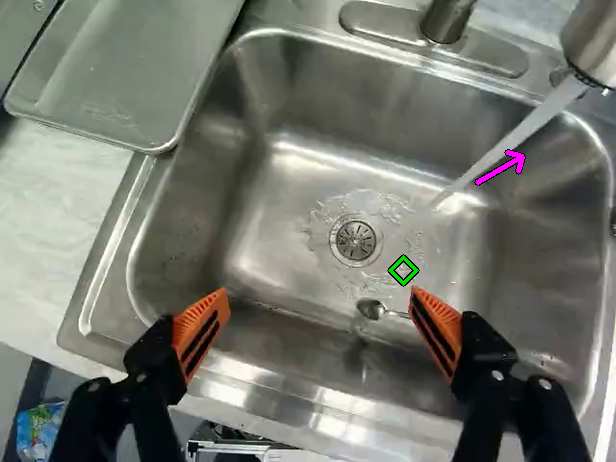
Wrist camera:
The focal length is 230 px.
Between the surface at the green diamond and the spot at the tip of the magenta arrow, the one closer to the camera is the spot at the tip of the magenta arrow.
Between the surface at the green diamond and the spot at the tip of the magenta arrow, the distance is 27 centimetres.
